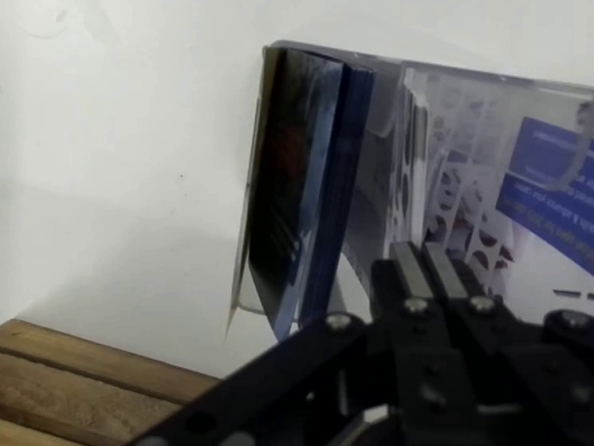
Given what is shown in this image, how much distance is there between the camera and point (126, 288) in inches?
15.91

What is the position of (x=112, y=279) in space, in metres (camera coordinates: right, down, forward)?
(-0.134, 0.041, 0.404)

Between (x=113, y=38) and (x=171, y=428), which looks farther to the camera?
(x=113, y=38)

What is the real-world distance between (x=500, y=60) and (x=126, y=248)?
0.912ft

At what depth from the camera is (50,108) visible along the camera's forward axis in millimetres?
372

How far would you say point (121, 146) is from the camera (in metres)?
0.371

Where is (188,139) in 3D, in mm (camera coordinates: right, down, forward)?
(-71, -55, 362)

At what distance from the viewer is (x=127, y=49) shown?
351mm

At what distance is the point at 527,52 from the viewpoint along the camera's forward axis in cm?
31.1

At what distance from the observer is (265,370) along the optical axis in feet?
0.346

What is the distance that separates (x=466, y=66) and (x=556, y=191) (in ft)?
0.550

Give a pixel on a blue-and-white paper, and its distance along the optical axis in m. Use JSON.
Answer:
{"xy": [585, 207], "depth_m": 0.163}

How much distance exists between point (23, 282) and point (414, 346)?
38.6cm

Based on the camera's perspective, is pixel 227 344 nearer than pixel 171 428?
No

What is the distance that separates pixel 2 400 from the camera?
34.6cm

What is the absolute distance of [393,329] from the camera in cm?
11.5

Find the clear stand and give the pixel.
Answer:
(509,90)

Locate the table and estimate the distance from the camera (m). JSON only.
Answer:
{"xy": [127, 126], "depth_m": 0.366}

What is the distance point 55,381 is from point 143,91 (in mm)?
202
